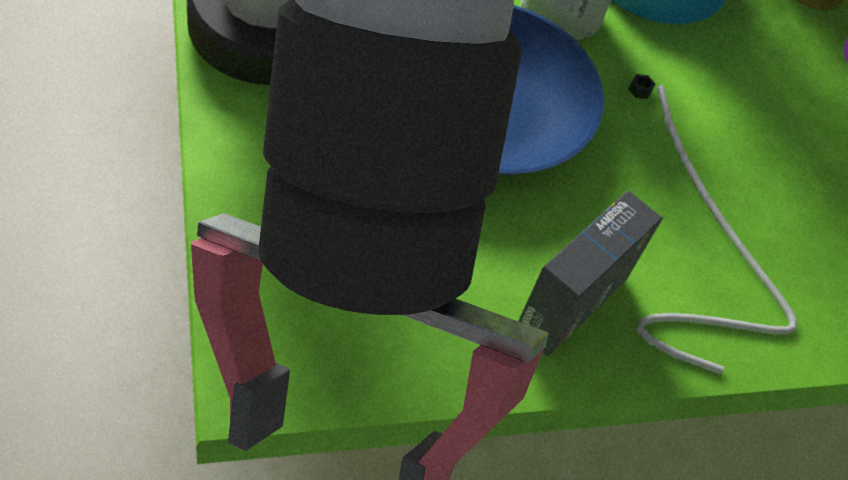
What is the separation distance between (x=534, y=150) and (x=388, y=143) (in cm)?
44.2

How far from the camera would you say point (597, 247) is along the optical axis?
0.619m

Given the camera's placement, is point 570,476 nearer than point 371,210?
No

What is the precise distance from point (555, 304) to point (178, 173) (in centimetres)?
94.2

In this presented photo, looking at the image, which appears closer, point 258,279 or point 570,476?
point 258,279

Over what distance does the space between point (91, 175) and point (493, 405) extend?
1.203 meters

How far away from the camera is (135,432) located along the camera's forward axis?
4.097ft

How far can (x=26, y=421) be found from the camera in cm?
123.6

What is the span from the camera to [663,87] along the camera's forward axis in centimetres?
79.3

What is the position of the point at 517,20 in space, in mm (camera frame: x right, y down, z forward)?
(67, -158, 780)

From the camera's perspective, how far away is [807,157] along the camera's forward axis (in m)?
0.783

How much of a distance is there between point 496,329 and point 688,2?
1.815ft

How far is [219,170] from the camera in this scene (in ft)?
2.283

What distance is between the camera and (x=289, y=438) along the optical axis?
1.985ft

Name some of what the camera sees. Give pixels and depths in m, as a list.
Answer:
- box [589,269]: 0.610 m

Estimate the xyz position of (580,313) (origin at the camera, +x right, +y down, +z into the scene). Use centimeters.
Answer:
(9.3, 4.3, 64.0)

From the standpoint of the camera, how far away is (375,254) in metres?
0.319

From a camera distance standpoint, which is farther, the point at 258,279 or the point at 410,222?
the point at 258,279
